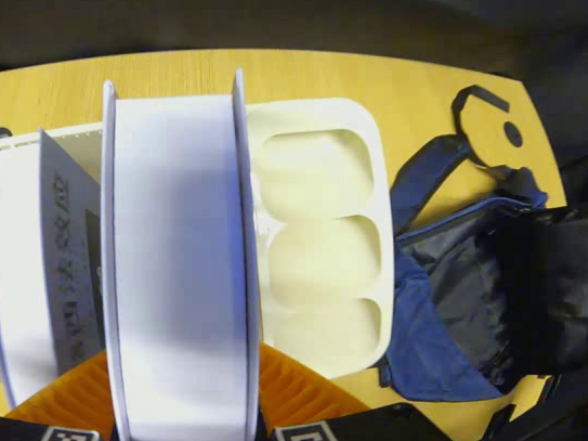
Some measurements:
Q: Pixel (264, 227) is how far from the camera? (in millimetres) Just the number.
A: 226
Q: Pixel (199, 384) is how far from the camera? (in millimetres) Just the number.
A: 92
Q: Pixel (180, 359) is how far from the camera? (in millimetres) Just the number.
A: 92
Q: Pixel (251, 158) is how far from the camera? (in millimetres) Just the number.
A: 223
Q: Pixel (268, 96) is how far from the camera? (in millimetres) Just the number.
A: 437
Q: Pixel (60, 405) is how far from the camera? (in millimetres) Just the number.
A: 75
